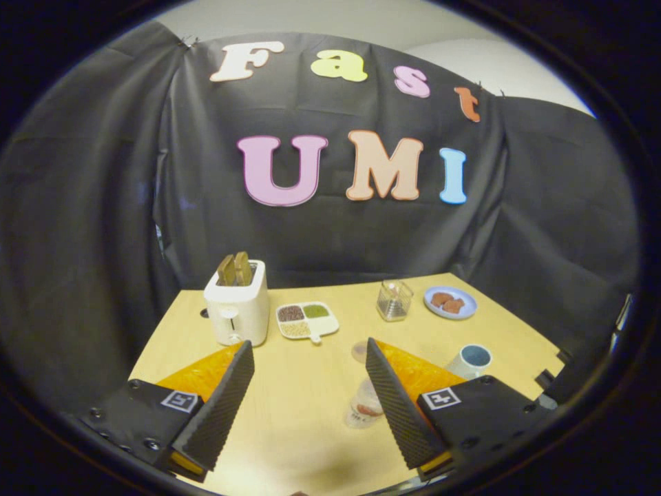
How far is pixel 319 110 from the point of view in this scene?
0.68 meters

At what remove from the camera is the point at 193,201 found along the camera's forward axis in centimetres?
66.9

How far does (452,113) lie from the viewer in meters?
0.81

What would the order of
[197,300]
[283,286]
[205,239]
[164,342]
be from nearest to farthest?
[164,342]
[197,300]
[205,239]
[283,286]

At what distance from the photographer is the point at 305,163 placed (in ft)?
2.40

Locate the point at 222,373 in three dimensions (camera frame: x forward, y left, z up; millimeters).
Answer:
(88, 54, -73)

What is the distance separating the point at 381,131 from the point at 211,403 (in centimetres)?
94.6

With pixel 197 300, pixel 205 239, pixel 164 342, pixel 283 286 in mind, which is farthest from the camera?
pixel 283 286

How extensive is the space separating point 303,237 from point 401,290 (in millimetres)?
401

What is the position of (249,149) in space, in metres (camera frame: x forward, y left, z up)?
(0.673, 0.271, 0.394)

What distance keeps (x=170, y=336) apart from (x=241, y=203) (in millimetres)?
535

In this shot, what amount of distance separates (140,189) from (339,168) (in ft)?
2.33

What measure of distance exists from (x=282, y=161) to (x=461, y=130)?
0.92 m

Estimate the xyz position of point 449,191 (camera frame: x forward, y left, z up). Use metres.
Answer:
(0.919, -0.559, 0.307)

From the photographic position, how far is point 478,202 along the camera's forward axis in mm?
968

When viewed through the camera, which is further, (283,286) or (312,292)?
(283,286)

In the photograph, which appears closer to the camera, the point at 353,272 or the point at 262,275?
the point at 262,275

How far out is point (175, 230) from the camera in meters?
0.67

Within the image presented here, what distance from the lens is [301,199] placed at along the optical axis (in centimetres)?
76.8

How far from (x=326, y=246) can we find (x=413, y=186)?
46.1 centimetres

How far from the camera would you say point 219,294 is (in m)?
0.41

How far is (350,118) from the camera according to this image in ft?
2.33

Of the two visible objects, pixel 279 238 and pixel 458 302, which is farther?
pixel 279 238
